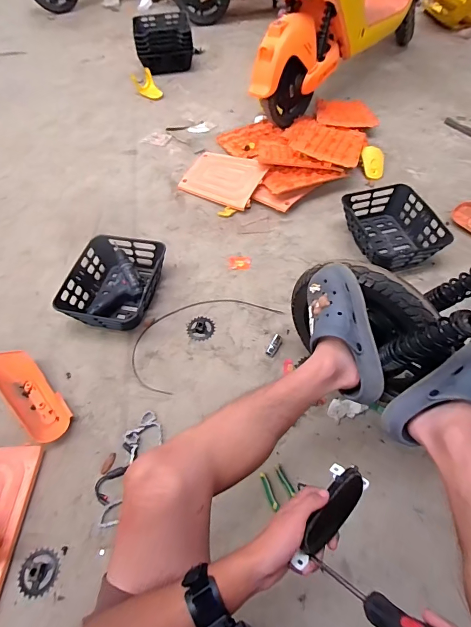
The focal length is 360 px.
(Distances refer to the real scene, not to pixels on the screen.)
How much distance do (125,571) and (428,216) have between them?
4.265 feet

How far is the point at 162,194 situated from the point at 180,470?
1.26 metres

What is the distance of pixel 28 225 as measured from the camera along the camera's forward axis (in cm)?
144.6

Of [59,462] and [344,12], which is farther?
[344,12]

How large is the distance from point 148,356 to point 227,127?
1254 millimetres

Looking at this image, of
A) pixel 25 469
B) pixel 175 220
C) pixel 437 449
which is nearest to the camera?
pixel 437 449

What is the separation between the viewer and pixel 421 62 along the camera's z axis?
6.692 feet

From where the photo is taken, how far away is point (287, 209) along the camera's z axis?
4.538ft

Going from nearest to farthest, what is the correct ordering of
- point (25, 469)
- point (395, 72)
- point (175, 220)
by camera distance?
point (25, 469)
point (175, 220)
point (395, 72)

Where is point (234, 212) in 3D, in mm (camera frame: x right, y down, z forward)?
(-3, -394, 1399)

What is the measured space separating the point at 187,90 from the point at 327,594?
2.23 meters

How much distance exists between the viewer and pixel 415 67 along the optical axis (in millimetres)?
2027

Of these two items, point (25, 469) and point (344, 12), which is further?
point (344, 12)

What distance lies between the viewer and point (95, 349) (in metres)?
1.10

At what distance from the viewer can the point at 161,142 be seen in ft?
5.61

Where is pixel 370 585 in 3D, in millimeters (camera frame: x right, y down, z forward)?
(278, 562, 741)

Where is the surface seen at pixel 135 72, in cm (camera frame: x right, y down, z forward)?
(-60.9, -146.6, 218.5)

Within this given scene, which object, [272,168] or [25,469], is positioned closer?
[25,469]

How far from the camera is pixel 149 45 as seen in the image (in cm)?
198.1

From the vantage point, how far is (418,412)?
0.62m

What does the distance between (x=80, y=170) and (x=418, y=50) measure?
6.829 feet

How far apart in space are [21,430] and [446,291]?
107.4cm

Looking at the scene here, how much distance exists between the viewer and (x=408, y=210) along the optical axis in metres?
1.30
